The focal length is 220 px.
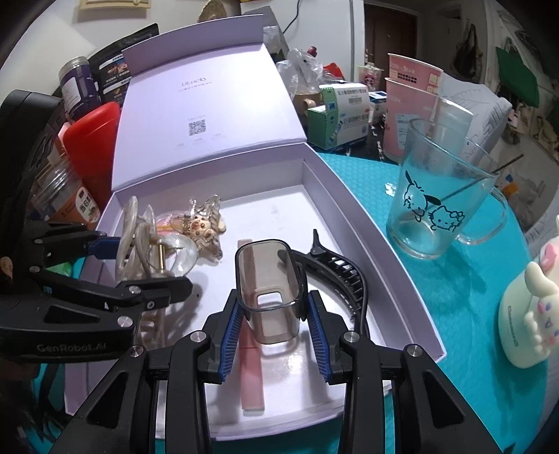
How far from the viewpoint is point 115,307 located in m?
0.080

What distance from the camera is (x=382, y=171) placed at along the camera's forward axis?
254 mm

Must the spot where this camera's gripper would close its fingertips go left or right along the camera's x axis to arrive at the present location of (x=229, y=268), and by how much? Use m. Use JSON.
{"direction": "left", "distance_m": 0.040}

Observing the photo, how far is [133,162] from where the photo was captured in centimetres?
19.2

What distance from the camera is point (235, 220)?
217 mm

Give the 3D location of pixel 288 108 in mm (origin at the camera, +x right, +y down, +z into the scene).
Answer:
(15, -148, 213)

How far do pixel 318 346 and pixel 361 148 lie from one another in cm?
34.7

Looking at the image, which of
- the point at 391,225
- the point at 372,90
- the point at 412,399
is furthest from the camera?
the point at 372,90

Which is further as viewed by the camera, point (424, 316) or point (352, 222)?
point (352, 222)

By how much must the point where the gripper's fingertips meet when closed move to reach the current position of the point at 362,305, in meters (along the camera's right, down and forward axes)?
(0.057, 0.008, 0.001)

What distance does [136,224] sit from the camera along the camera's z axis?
0.140m

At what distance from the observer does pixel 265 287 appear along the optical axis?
4.62 inches

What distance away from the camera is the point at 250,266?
4.70 inches

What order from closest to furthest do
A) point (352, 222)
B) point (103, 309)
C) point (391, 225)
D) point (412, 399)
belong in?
point (412, 399) < point (103, 309) < point (352, 222) < point (391, 225)

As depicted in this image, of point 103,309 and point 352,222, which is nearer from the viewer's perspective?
point 103,309

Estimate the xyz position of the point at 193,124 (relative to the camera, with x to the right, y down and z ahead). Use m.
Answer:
(-0.090, -0.126, 0.202)

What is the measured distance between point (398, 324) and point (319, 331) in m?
0.064

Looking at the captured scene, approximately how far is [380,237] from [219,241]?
142 mm

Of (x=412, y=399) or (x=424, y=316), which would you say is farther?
(x=424, y=316)

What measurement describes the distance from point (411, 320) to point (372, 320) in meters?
0.042

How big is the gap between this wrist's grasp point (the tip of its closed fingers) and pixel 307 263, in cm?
4.4

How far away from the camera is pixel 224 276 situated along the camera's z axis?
0.174 metres

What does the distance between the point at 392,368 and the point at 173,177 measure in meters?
0.234

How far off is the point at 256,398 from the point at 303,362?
0.133ft

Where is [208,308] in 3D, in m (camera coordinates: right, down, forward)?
(-0.052, 0.055, 0.156)

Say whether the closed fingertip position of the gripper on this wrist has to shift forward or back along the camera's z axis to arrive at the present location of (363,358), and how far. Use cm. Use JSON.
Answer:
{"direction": "back", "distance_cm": 6.5}

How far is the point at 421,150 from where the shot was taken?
11.5cm
